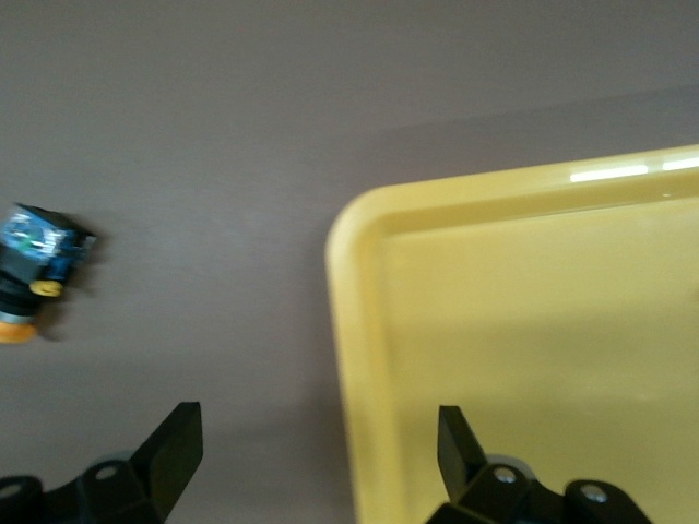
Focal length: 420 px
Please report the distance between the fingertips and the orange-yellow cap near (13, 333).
The fingertips are 214 mm from the orange-yellow cap near (13, 333).

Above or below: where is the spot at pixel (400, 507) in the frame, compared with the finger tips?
The spot at pixel (400, 507) appears below the finger tips in the frame.

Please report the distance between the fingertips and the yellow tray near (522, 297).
The fingertips are 139 mm from the yellow tray near (522, 297).

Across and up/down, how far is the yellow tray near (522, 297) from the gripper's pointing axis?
To line the gripper up with the yellow tray near (522, 297) in its own frame, it should move 109 mm right and 31 mm up.

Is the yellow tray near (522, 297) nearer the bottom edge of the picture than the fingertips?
No.

